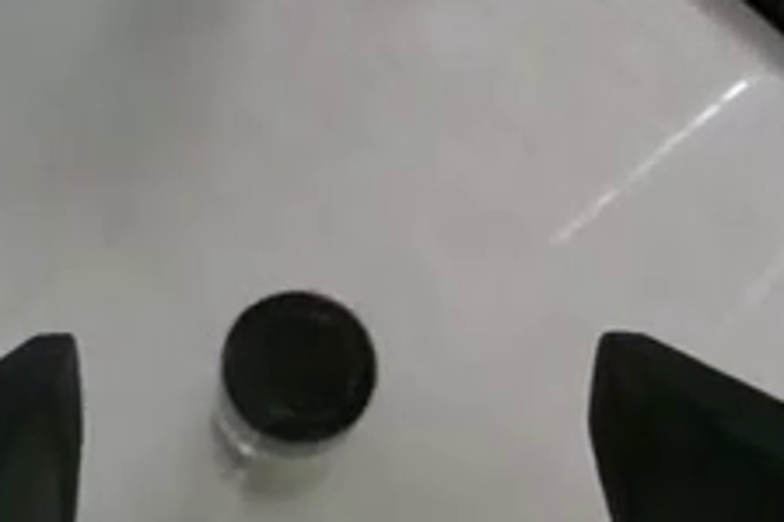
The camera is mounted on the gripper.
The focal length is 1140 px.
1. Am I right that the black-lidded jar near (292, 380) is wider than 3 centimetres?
Yes.
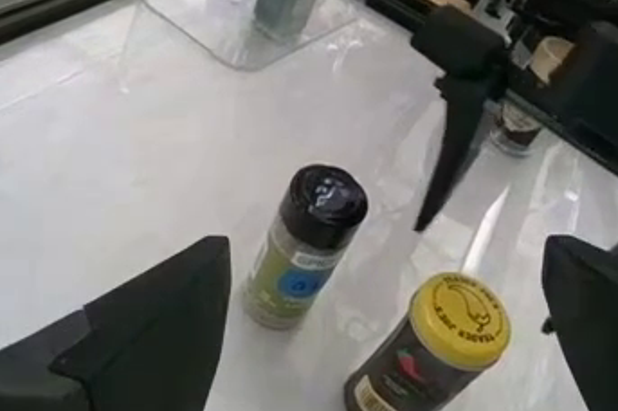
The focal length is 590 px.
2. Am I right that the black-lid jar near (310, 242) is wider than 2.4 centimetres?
Yes.
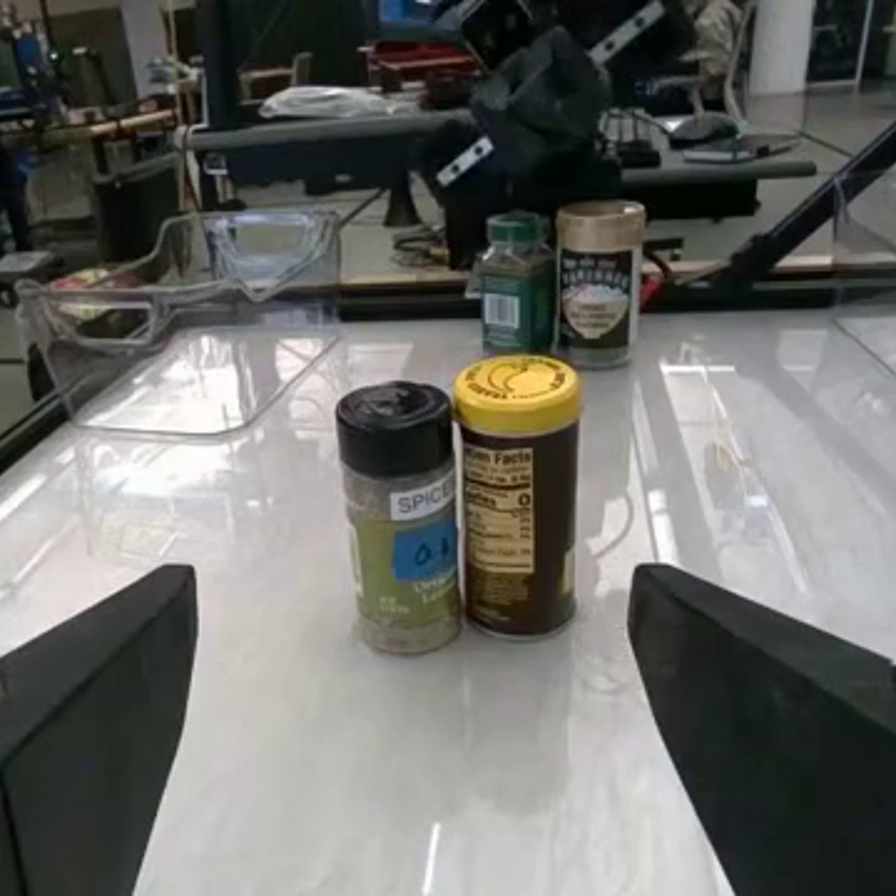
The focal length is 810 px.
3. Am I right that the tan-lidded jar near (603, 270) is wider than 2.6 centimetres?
Yes.
